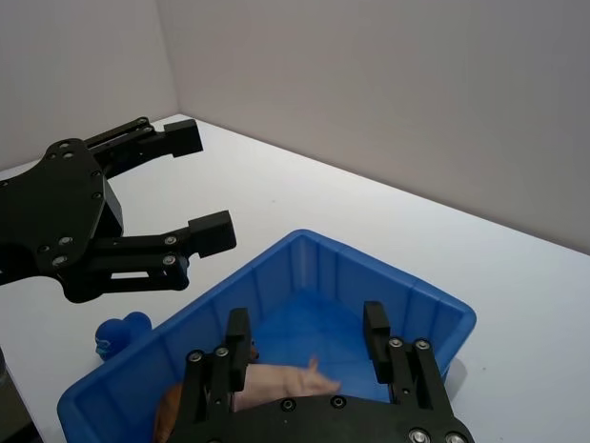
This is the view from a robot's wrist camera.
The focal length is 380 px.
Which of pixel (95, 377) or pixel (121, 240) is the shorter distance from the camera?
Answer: Pixel (121, 240)
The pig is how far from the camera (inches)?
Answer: About 11.0 inches
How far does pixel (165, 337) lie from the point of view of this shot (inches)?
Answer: About 10.8 inches
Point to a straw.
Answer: Not visible
